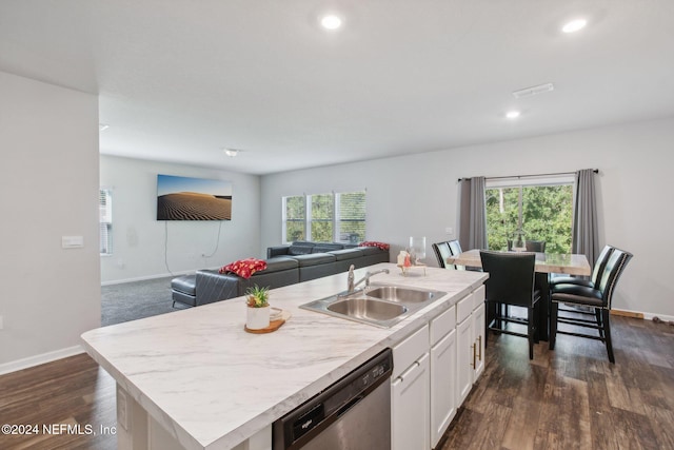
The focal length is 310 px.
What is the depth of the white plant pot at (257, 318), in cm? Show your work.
Opposite edges: (245, 318), (270, 318)
Real span ≈ 9.8 cm
Apparent span = 270 - 245 = 25 px
Distance from the camera = focal length * real span / apparent span = 310 * 9.8 / 25 = 121.5 cm
